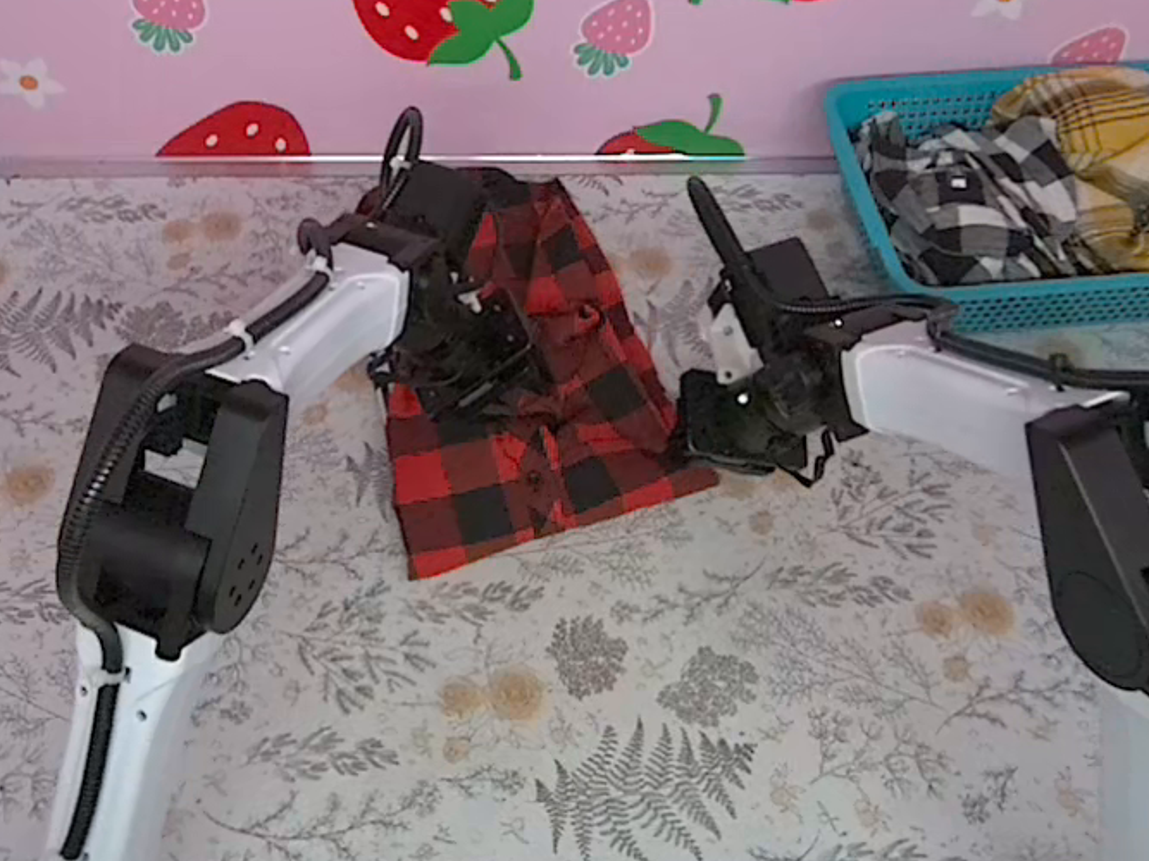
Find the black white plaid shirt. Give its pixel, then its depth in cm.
(994, 202), 107.7 cm
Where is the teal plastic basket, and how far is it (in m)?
(1080, 193), 1.104 m
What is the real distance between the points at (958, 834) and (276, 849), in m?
0.456
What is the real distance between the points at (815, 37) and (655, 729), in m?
0.637
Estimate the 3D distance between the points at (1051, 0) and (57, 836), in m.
1.031
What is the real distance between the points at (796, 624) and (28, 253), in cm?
75.2
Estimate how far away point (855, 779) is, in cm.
86.7
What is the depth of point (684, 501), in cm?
99.5
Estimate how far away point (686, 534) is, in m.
0.987
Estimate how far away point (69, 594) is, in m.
0.621
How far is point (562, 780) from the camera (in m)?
0.865
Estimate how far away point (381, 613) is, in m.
0.941
